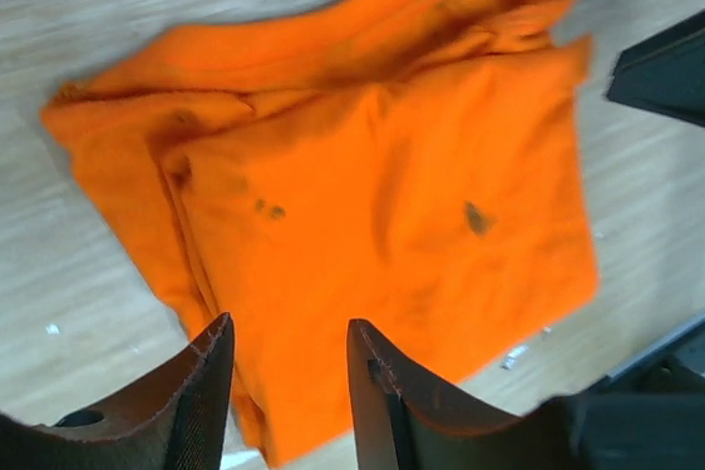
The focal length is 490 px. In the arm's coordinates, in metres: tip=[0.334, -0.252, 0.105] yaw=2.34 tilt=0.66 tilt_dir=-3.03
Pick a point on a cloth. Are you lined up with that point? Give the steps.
Cloth: at (360, 157)
Where the gripper would land if it went straight down: (224, 255)
Gap right in the image: about 0.060 m
Gap up in the image: about 0.038 m
Image right, in the arm's axes = (cos(yaw), sin(yaw)) = (cos(2.34), sin(2.34)) = (-0.696, 0.718)
Image up, in the arm's axes = (-sin(yaw), cos(yaw)) = (-0.718, -0.696)
Move = gap right * image right + gap up * image up = 0.060 * (-0.696, 0.718) + 0.038 * (-0.718, -0.696) = (-0.069, 0.017) m
New position = tip + move = (0.334, -0.252) + (-0.069, 0.017) = (0.265, -0.235) m
Distance to move = sqrt((-0.069)^2 + 0.017^2) = 0.071 m
Lined up (within 0.02 m)? 0.071 >= 0.02, so no
